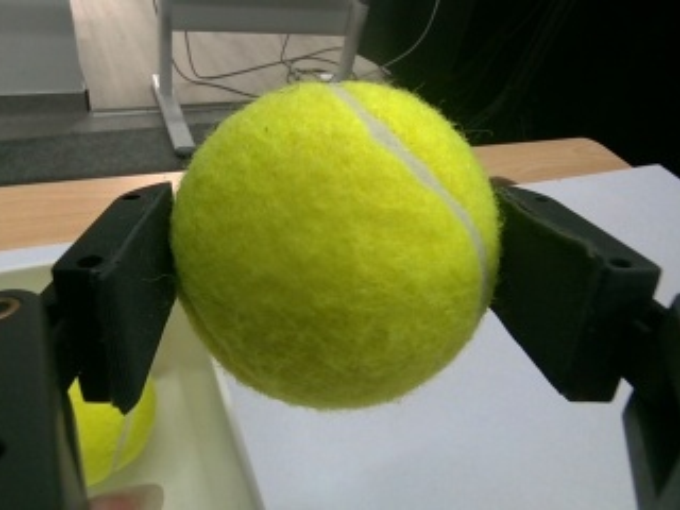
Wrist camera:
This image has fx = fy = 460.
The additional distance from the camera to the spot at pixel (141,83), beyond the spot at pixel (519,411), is 151 centimeters.
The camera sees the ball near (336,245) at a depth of 6 centimeters.
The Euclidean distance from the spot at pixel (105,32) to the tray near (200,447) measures 241 centimeters.
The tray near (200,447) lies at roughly 24 centimeters from the camera.
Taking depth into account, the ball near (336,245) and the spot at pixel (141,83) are 207 centimeters apart.
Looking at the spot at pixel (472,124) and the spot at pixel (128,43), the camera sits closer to the spot at pixel (472,124).
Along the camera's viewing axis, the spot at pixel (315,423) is 27 centimeters out.
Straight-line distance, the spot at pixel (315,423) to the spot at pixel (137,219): 22 centimeters.
